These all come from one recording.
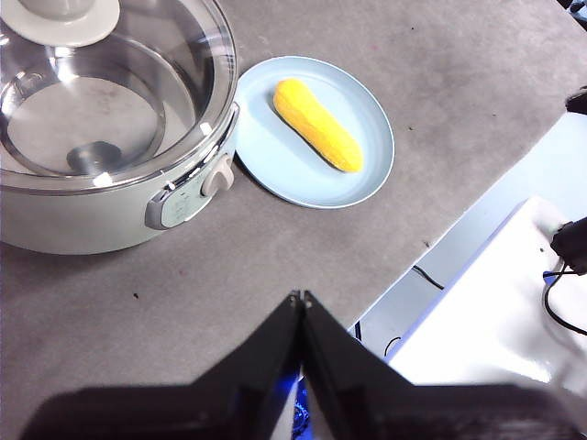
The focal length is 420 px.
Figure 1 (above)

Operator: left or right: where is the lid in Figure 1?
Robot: left
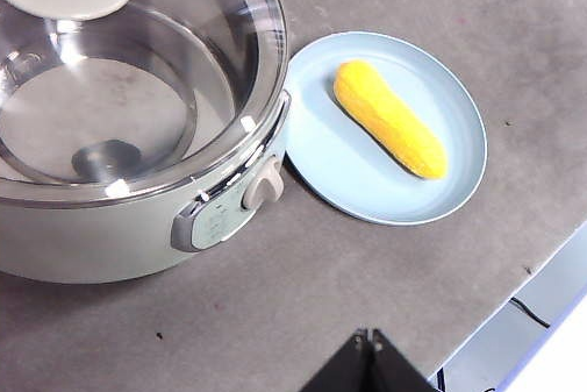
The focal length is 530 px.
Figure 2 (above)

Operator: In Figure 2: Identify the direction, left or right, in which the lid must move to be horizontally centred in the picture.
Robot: right
